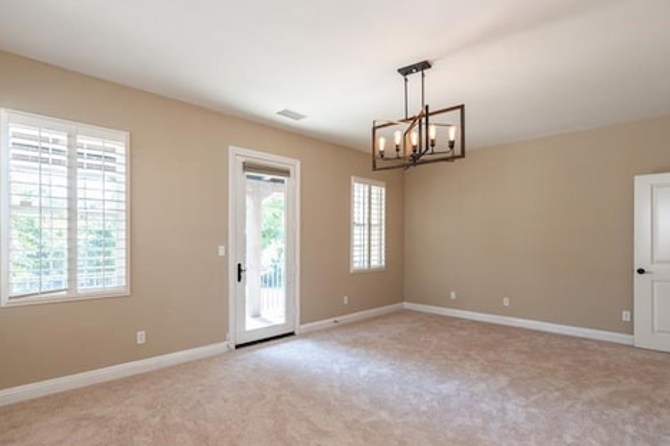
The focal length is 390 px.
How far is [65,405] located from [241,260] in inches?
86.4

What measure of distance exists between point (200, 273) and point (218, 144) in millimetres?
1474

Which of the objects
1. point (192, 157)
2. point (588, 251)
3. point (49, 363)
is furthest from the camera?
point (588, 251)

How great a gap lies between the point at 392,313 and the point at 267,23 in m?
5.08

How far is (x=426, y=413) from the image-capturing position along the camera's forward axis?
287 centimetres

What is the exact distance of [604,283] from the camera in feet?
16.8

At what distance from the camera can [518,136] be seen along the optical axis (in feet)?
18.6

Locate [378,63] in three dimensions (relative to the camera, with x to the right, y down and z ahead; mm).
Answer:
(341, -1301, 3274)

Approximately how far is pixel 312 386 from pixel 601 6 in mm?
3438

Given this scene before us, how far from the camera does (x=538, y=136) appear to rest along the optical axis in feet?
18.6

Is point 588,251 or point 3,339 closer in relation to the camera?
point 3,339

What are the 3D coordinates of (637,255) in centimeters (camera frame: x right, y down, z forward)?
(358, 41, 479)

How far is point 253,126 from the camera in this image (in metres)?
4.77

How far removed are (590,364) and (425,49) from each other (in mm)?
3532

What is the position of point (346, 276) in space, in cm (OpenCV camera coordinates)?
(16, 83, 595)

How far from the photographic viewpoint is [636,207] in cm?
483

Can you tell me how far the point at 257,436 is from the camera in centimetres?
247

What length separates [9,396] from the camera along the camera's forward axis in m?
2.82

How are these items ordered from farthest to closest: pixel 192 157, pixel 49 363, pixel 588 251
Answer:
1. pixel 588 251
2. pixel 192 157
3. pixel 49 363

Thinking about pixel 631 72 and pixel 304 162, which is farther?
pixel 304 162

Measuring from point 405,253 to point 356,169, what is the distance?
187 cm

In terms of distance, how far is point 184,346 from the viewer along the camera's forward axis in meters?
3.96

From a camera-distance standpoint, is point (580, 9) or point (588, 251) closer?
point (580, 9)
